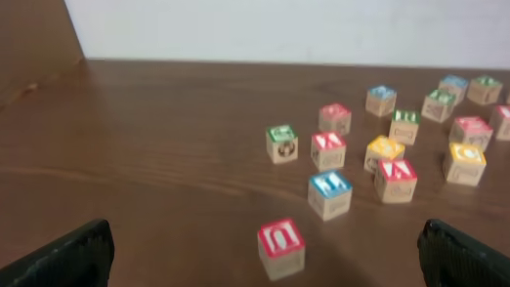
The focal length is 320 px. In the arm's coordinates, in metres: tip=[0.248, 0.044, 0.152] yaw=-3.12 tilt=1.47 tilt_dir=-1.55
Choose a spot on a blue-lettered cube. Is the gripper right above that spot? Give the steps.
Blue-lettered cube: pixel (381, 95)
Going straight down, the gripper lands: below the image
Gap right in the image ≈ 0.156 m
Gap up in the image ≈ 0.324 m
Image right, in the arm's axes = (cos(yaw), sin(yaw)) = (cos(-3.12), sin(-3.12)) = (-1.000, -0.022)
Image up, in the arm's axes = (-sin(yaw), cos(yaw)) = (0.022, -1.000)
Move = gap right × image right + gap up × image up = 0.156 × (-1.000, -0.022) + 0.324 × (0.022, -1.000) = (-0.149, -0.327) m
Target = tip + move = (0.248, 0.044) + (-0.149, -0.327) = (0.099, -0.283) m
Distance to move = √((-0.149)² + (-0.327)²) = 0.359 m
Lined up (within 0.02 m)? 0.359 ≥ 0.02, so no
